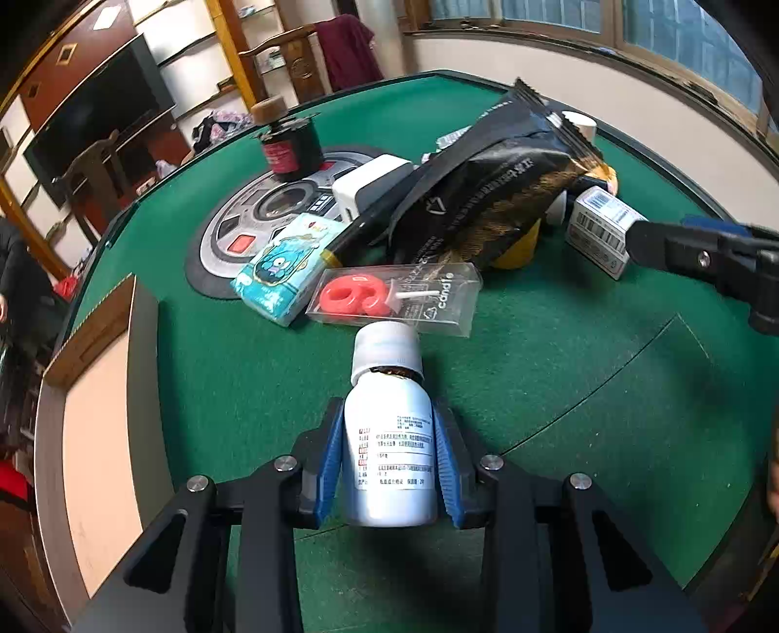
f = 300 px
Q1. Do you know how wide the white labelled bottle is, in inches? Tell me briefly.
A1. Roughly 1.3 inches.

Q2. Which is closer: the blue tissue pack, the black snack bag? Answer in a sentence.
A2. The black snack bag is nearer.

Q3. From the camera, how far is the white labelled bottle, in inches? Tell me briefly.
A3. 3.5 inches or so.

